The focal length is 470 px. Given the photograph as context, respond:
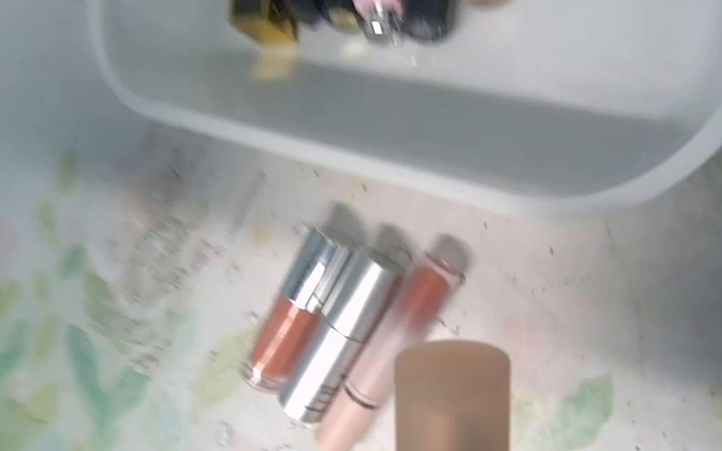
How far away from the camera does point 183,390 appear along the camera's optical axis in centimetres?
29.2

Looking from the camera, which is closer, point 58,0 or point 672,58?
point 672,58

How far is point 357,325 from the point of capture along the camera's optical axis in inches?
8.18

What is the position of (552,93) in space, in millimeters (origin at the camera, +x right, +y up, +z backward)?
(81, 51, -193)

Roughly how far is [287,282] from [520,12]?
0.514 feet

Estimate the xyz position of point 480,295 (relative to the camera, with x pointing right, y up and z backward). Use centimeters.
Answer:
(5.4, -2.9, -20.0)

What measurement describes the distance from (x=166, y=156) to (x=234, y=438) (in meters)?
0.167

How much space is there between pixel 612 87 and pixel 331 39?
14.5 cm

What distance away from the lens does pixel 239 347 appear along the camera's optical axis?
10.71 inches

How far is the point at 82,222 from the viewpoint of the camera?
0.364 meters

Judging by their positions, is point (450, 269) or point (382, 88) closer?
point (450, 269)

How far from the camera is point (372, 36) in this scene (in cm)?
23.5

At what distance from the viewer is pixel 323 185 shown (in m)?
0.254

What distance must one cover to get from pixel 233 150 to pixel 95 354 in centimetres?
16.3

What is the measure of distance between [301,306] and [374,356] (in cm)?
4.3

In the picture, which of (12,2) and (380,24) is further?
(12,2)

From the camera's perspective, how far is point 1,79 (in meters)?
0.443

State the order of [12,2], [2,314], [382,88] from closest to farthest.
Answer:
[382,88]
[2,314]
[12,2]

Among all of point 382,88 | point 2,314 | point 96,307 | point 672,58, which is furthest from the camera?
point 2,314

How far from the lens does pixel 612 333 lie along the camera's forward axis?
16.8cm

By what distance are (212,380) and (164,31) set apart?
0.557ft

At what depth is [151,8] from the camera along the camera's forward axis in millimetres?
247

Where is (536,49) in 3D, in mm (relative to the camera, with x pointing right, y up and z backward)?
(76, 70, -199)
